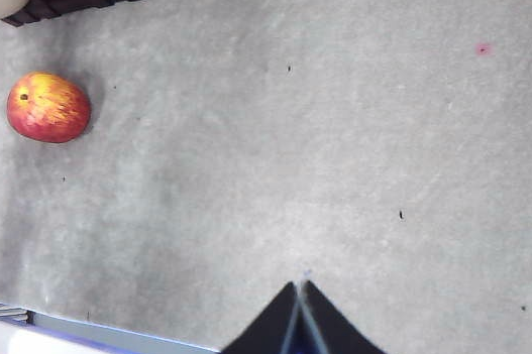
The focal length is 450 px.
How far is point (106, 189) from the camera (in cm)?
49.2
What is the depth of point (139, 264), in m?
0.461
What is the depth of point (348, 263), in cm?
36.4
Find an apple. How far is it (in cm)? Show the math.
Pixel: (47, 108)
Edge pixels: (38, 139), (58, 77)
Apparent size = √((58 − 38)² + (139 − 77)²) = 65 px
Actual size ≈ 6.8 cm
Depth = focal length × actual size / apparent size = 450 × 6.8 / 65 = 47.1 cm
